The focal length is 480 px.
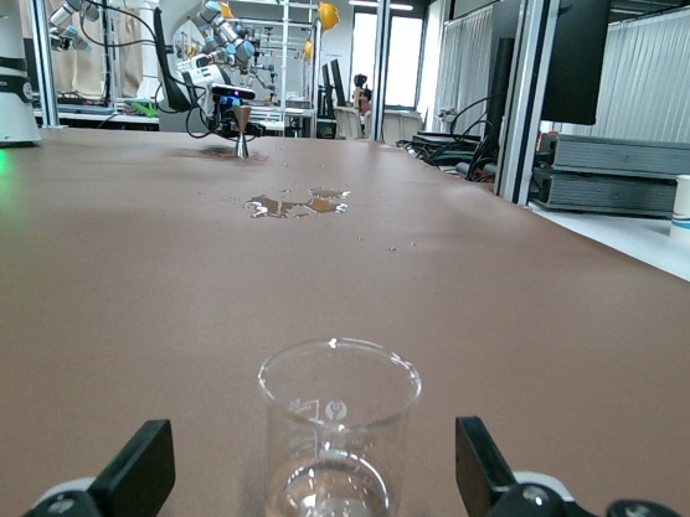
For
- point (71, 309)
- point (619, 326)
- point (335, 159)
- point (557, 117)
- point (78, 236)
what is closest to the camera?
point (71, 309)

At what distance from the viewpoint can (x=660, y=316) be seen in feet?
1.20

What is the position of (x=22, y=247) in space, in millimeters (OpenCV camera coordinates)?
(-290, -10, 430)

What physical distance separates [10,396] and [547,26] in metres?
0.72

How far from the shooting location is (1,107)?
101.7 centimetres

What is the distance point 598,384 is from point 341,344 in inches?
5.79

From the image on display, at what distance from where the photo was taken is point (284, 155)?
122.4cm

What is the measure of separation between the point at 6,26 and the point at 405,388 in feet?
3.87

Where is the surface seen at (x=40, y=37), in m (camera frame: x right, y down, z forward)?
(-1.018, -0.739, 1.581)

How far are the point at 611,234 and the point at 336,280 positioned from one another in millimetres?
462

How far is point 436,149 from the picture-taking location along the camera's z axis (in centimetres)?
142.0

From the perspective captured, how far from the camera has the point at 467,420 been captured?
14.4 cm

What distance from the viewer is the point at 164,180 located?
78.8 centimetres

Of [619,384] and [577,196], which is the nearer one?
[619,384]

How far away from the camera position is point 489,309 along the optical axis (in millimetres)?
358

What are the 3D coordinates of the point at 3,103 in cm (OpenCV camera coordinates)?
(-73.3, -33.3, 101.8)

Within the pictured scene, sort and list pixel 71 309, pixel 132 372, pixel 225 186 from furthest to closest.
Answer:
pixel 225 186 > pixel 71 309 > pixel 132 372

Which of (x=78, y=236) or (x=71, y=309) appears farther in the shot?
(x=78, y=236)

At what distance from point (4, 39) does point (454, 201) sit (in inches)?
38.92

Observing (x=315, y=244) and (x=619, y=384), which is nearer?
(x=619, y=384)

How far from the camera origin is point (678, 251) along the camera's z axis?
599mm

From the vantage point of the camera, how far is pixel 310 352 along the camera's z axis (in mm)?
282

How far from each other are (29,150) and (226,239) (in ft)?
2.67
